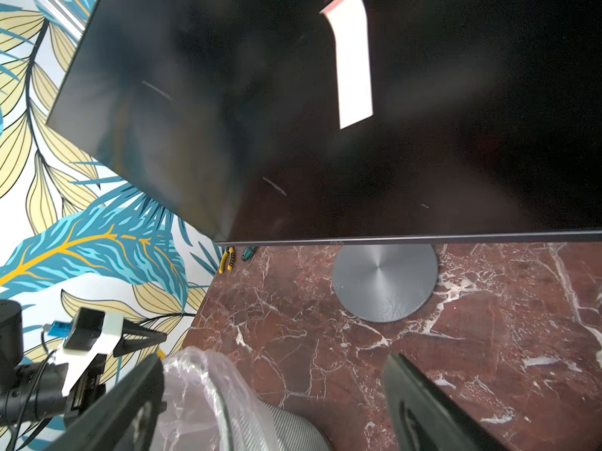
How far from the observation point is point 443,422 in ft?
0.229

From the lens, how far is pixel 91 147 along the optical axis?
0.355 metres

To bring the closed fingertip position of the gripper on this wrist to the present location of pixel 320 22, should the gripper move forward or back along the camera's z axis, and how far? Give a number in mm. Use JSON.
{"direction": "forward", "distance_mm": 60}

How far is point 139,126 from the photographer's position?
0.933 ft

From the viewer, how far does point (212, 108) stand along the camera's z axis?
0.233 meters

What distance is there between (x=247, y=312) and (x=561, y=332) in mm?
564

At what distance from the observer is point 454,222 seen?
28.5cm

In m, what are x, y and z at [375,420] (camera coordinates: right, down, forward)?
(0.111, 0.276, 0.404)

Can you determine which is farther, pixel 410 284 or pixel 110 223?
pixel 110 223

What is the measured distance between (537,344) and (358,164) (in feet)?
1.108

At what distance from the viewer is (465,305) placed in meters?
0.428

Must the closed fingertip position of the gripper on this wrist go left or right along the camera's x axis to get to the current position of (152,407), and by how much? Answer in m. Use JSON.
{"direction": "left", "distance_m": 0.041}

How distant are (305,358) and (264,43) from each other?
0.500 metres

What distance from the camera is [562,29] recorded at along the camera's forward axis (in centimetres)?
13.8

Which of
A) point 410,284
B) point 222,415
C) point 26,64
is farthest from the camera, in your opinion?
point 26,64

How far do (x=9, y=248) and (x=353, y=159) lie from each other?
0.725 metres

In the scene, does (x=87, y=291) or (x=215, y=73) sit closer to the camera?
(x=215, y=73)

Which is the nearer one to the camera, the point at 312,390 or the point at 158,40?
the point at 158,40

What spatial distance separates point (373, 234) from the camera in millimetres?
350

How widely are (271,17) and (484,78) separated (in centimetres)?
13.5

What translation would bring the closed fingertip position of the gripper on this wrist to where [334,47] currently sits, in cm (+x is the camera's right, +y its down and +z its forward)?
(3.1, -15.7, 7.0)

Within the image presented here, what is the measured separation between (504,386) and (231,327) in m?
0.538

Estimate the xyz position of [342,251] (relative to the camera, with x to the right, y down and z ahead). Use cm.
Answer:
(8.9, 5.5, 58.8)

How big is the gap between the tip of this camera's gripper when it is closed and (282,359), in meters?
0.490

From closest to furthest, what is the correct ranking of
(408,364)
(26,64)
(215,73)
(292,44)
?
(408,364)
(292,44)
(215,73)
(26,64)

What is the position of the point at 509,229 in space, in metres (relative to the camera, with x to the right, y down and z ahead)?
(0.201, 0.003, 0.272)

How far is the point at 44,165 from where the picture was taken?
52.6 cm
